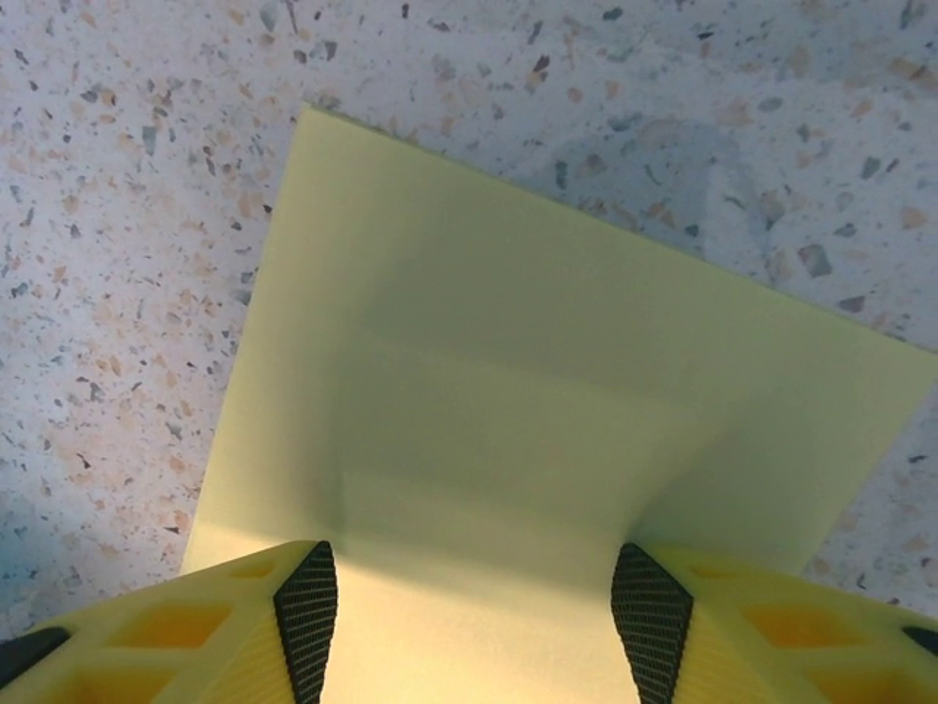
Relative to where the gripper currently aims, the paper @ (557, 382) lies one centimetre right and three centimetres up.
From where the picture was taken, the paper @ (557, 382) is about nine centimetres away.
